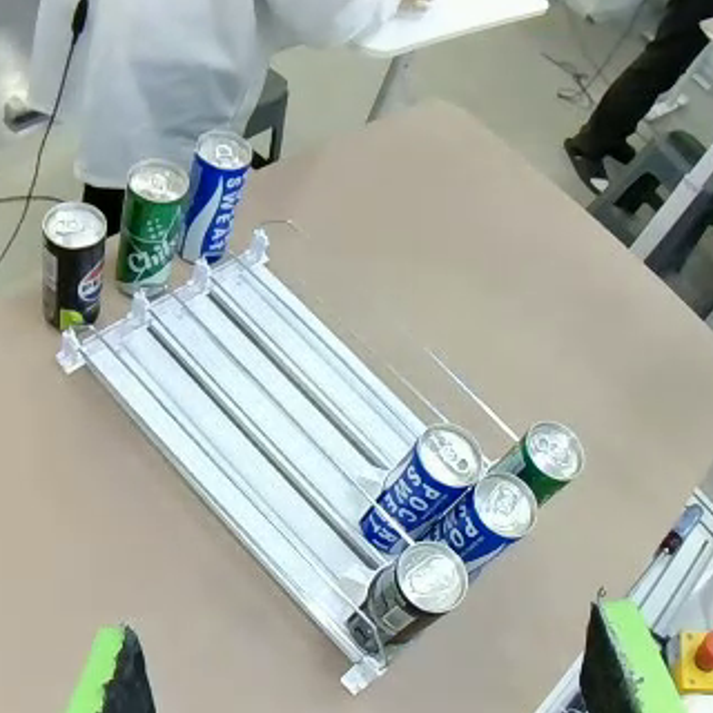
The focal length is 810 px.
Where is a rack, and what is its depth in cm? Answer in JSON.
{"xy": [288, 435], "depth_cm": 70.6}
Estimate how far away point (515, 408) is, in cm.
80.8
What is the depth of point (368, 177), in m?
0.933
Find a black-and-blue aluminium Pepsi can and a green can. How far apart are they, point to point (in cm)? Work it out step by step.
Black-and-blue aluminium Pepsi can: at (495, 513), depth: about 56.0 cm
Green can: at (154, 210), depth: about 64.9 cm
Offset in the image plane: about 35.3 cm
Depth offset = 64.9 - 56.0 = 8.9 cm
Distance = sqrt(offset in the image plane^2 + depth offset^2) = sqrt(35.3^2 + 8.9^2) = 36.4 cm
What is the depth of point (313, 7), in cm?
81.6
